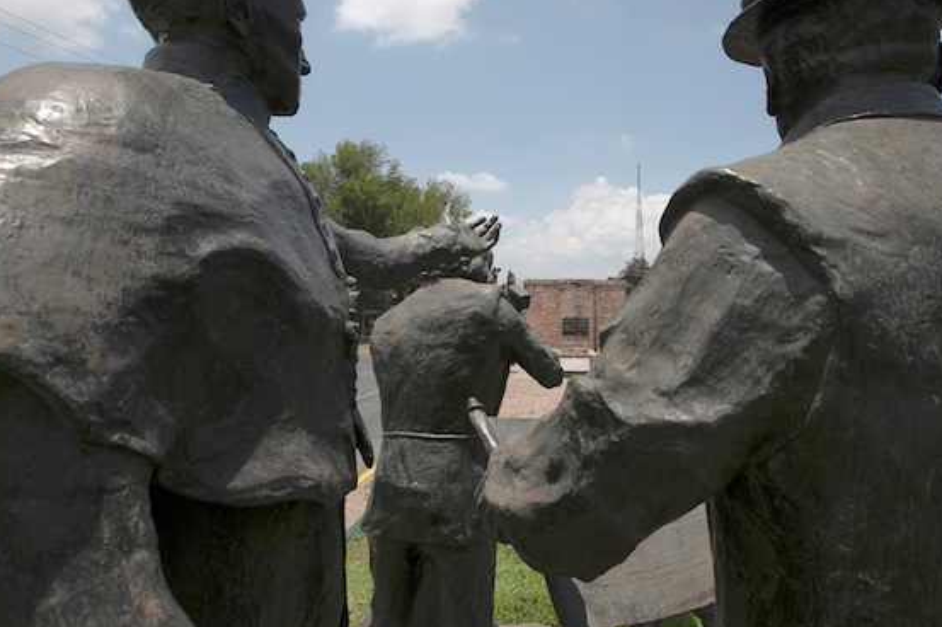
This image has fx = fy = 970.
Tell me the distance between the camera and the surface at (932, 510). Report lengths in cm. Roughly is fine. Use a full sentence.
From the lens, the surface at (932, 510) is about 103 cm away.
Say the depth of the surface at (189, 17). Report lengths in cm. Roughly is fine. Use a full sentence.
The range from the camera to the surface at (189, 17) is 126 cm.
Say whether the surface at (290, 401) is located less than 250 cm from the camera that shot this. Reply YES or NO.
YES
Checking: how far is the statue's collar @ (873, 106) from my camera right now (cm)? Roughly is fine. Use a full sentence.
Measured from the camera, the statue's collar @ (873, 106) is 119 cm away.
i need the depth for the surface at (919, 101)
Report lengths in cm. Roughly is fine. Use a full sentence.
The surface at (919, 101) appears at a camera distance of 120 cm.
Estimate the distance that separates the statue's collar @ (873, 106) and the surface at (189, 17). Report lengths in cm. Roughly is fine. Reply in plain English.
Straight-line distance, the statue's collar @ (873, 106) to the surface at (189, 17): 87 cm.
